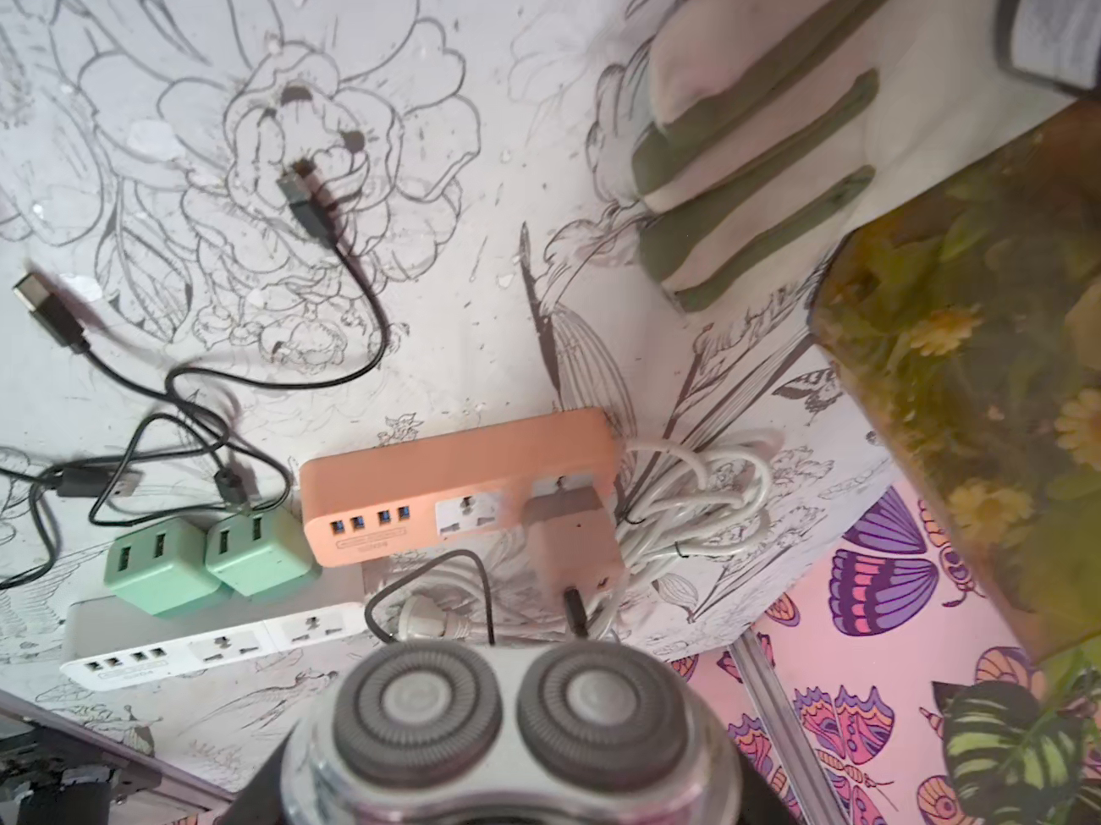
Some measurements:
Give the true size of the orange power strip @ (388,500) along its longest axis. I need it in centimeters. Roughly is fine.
15 cm.
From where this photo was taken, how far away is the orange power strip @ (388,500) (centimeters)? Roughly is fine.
27 cm.
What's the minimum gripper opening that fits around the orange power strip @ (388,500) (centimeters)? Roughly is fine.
5 cm.
